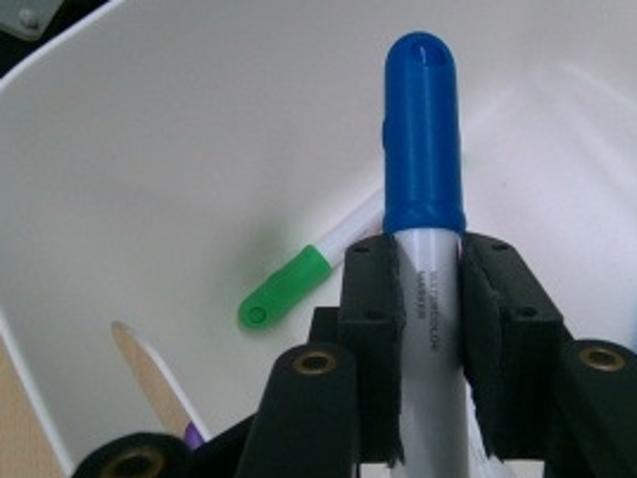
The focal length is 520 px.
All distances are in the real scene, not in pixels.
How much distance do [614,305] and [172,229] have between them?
0.19 metres

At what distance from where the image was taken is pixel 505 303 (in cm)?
7.2

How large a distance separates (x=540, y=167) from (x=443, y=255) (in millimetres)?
186

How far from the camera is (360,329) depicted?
70 mm

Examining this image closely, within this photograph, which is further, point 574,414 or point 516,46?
point 516,46

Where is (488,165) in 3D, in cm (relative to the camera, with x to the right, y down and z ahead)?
(8.7, -3.8, 25.6)

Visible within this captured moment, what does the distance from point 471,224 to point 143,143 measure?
0.491 ft

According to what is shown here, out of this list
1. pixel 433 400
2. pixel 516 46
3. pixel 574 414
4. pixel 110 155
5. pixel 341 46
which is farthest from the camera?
pixel 516 46

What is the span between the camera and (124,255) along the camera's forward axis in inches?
7.13

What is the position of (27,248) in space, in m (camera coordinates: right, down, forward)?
(-0.072, 0.002, 0.139)

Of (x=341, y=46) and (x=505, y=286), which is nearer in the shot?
(x=505, y=286)

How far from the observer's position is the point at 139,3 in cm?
14.3

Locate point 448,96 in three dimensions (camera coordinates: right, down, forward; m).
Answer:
(0.026, -0.029, 0.102)

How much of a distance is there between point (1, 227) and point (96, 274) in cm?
3.8

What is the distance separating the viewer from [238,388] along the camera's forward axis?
0.23 m

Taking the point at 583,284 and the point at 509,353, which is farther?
the point at 583,284

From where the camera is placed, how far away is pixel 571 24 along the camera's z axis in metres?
0.24

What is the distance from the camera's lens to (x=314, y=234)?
251 mm

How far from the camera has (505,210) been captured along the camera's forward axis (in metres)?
0.24

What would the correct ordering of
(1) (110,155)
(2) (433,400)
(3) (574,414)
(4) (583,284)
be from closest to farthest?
(3) (574,414)
(2) (433,400)
(1) (110,155)
(4) (583,284)

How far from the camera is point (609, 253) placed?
22.2cm

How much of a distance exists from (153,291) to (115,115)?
0.07m

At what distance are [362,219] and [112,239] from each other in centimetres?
11.3
